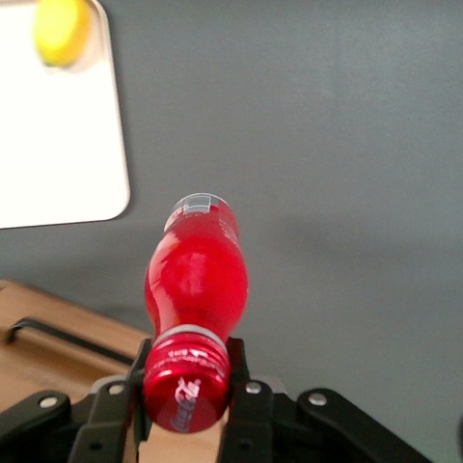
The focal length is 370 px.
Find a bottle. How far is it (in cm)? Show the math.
Position in the image: (195, 277)
Edge pixels: (148, 312), (242, 313)
Apparent size = sqrt((242 - 148)^2 + (313 - 312)^2) = 94 px
Physical size: about 4.3 cm
Distance = focal length * physical size / apparent size = 370 * 4.3 / 94 = 16.9 cm
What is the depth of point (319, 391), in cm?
10.5
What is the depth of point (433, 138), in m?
0.476
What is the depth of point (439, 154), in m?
0.480
